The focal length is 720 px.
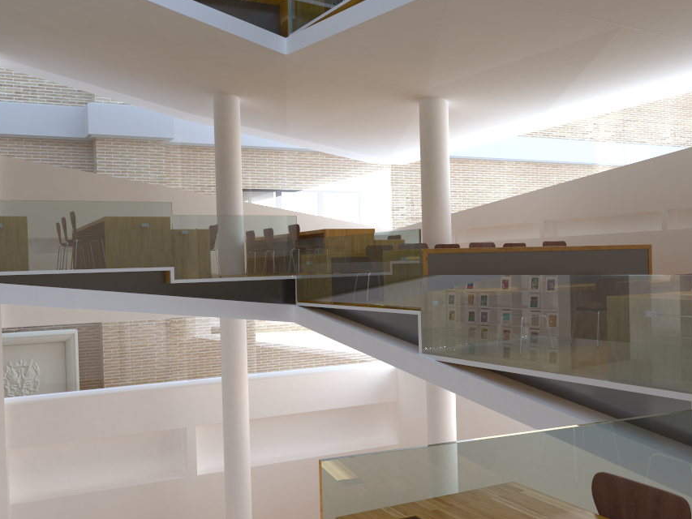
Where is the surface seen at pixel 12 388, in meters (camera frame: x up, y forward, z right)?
(-2.16, 11.90, -5.61)

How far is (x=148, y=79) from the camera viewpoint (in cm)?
1154

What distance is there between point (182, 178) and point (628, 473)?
11.4 m

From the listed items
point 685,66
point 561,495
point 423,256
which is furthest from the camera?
point 685,66

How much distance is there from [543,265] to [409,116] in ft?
15.5

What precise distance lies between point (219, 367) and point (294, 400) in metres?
1.63

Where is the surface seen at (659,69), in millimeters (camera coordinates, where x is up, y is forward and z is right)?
(2254, 8695, 3711)

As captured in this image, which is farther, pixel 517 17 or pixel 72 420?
pixel 72 420

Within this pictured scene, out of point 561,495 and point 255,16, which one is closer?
point 561,495

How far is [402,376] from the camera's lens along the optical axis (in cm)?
1488

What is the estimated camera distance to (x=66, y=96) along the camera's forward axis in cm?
1239

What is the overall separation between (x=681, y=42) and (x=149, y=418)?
10.0 meters

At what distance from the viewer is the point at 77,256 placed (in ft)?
26.2

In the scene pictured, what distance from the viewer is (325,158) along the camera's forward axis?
14679 millimetres

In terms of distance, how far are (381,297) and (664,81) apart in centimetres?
474

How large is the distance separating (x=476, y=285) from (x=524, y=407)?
1.14 m

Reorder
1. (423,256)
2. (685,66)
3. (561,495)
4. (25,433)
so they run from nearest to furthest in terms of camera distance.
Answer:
(561,495)
(423,256)
(685,66)
(25,433)

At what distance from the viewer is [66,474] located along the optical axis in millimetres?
12439

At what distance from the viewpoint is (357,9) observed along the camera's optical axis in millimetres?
7799

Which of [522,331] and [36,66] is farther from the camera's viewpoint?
[36,66]

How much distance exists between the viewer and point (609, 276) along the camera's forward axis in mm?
5195

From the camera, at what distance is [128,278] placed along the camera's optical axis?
335 inches

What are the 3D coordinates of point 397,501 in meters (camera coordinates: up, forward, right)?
(-0.87, 2.58, 0.18)
